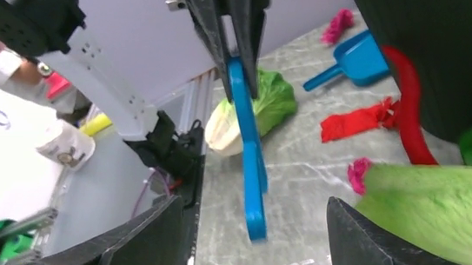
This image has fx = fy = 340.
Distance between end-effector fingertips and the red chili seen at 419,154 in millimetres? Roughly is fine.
Close to 238 millimeters.

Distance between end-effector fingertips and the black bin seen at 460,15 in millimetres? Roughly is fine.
Close to 241 millimeters.

